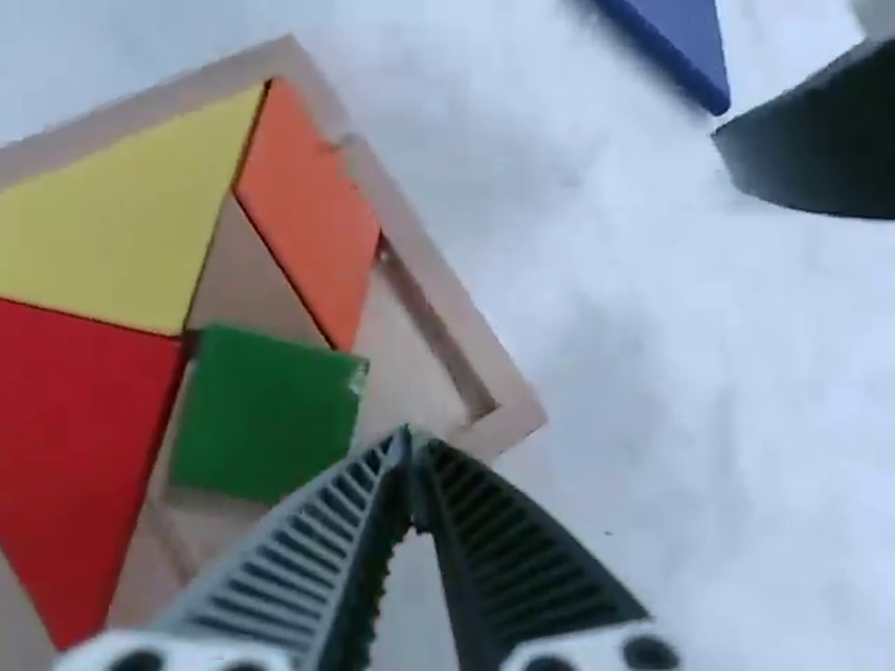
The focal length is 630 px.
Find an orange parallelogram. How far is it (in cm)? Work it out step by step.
Location: (308, 210)
Edges: (266, 243), (355, 186)
Apparent size = √((355 − 266)² + (243 − 186)²) = 106 px
Real size ≈ 2.5 cm
Distance = focal length × real size ÷ apparent size = 630 × 2.5 ÷ 106 = 14.9 cm
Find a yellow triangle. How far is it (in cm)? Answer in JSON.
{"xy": [125, 225], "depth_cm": 14.1}
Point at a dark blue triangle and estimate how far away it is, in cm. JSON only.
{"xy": [673, 37], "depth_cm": 18.5}
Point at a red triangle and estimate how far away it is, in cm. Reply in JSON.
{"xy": [69, 449], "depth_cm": 12.9}
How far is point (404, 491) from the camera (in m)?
0.119
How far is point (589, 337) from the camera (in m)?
0.166
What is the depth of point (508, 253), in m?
0.168
